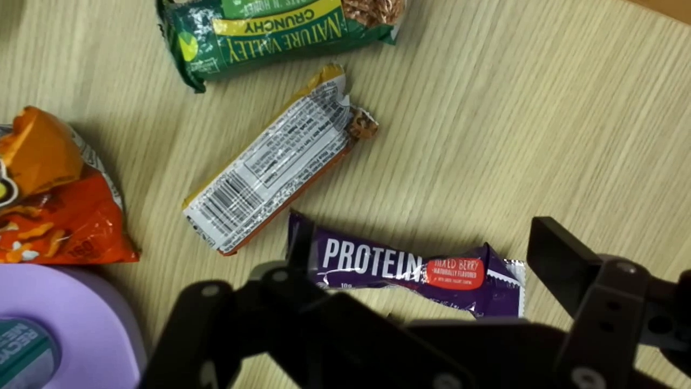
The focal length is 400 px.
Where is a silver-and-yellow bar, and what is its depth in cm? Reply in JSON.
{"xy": [270, 162], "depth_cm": 21.4}
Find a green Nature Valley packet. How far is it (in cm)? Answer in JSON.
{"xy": [281, 38], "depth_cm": 20.1}
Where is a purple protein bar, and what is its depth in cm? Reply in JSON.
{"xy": [372, 259], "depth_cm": 22.5}
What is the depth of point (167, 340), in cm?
9.1
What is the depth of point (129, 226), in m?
0.251
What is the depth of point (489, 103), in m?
0.232
